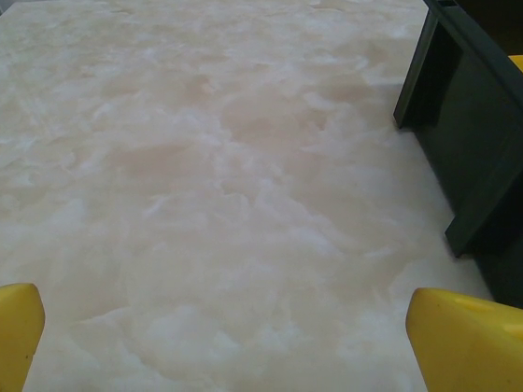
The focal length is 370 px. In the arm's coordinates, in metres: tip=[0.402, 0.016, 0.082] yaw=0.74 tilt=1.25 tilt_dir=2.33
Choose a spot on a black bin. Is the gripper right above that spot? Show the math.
Black bin: pixel (462, 100)
Where the gripper would land: (231, 384)
Error right in the picture ≈ 0.111 m
Error up in the picture ≈ 0.103 m
Picture right, in the arm's axes = (cos(yaw), sin(yaw)) = (cos(0.74), sin(0.74)) = (0.738, 0.674)
Picture up, in the arm's axes = (-sin(yaw), cos(yaw)) = (-0.674, 0.738)
Move = error right × picture right + error up × picture up = 0.111 × (0.738, 0.674) + 0.103 × (-0.674, 0.738) = (0.012, 0.151) m
Goal = tip + move = (0.402, 0.016) + (0.012, 0.151) = (0.414, 0.167) m
Length of the move = √(0.012² + 0.151²) = 0.151 m
Lined up (within 0.02 m)? 0.151 ≥ 0.02, so no
